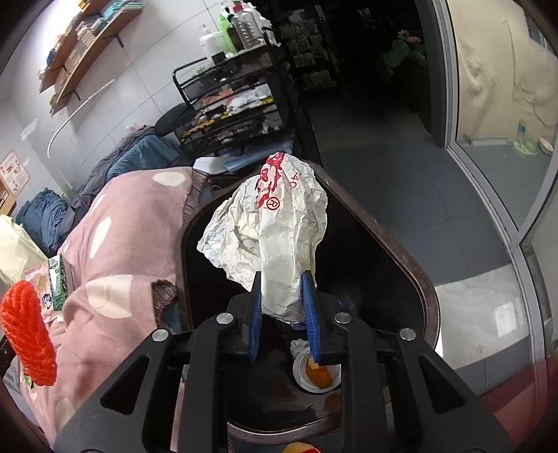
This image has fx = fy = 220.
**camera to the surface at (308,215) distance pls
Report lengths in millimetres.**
From where the picture was taken, the surface at (308,215) is about 134 millimetres away.

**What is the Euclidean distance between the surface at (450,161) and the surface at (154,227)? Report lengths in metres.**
Taking depth into account, the surface at (450,161) and the surface at (154,227) are 1.478 metres apart.

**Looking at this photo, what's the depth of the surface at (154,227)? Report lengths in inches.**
The z-distance from the camera to the surface at (154,227) is 10.4 inches.

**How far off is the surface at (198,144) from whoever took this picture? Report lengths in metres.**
Along the camera's viewing axis, the surface at (198,144) is 0.594 metres out.

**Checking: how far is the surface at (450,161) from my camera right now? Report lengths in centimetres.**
Seen from the camera, the surface at (450,161) lies at a depth of 99.2 centimetres.

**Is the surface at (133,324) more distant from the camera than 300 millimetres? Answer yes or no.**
No.

